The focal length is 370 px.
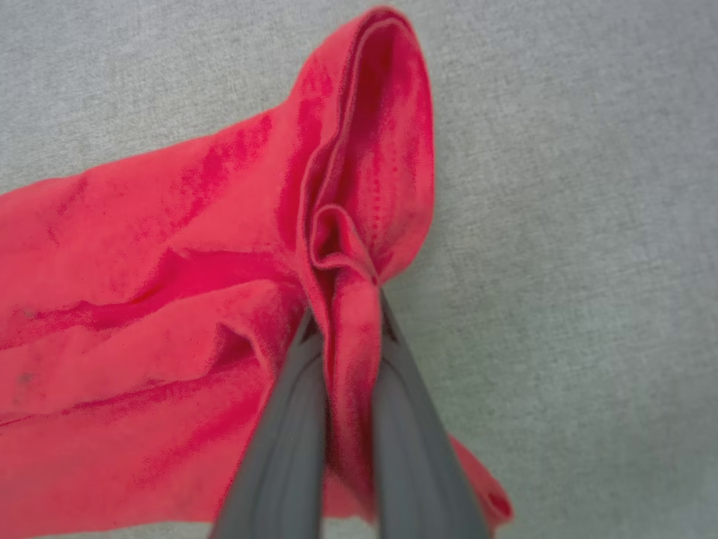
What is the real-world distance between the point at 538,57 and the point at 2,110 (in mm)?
245

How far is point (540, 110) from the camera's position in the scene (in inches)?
5.60

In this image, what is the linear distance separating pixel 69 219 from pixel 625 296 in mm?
218

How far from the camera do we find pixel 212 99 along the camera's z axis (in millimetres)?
153

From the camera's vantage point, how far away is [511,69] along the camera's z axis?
14.6 centimetres

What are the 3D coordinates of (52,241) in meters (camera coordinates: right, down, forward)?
(-0.129, -0.012, 0.147)

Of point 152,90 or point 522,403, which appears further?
point 152,90

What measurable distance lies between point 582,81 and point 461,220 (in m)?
0.074

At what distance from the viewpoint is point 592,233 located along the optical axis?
0.135 metres

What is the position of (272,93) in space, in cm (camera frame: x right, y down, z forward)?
(-3.6, -7.4, 15.1)

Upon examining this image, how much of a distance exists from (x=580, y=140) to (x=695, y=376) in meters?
0.093

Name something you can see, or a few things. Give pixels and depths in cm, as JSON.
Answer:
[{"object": "garment", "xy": [91, 292], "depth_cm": 14.0}]

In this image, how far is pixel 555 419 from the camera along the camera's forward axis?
0.128m

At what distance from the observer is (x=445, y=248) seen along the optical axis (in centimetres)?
13.6

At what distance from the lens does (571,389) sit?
0.128m

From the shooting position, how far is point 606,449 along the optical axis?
0.127m
